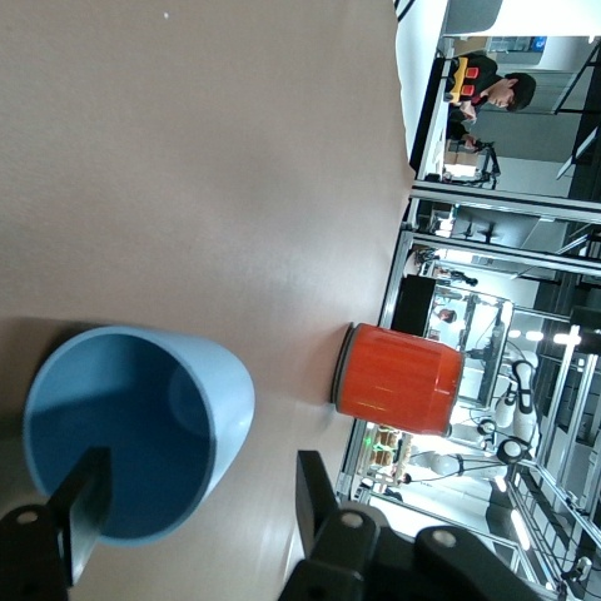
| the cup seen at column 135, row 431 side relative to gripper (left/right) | left |
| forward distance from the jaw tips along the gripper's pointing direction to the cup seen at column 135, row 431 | 7.6 centimetres |
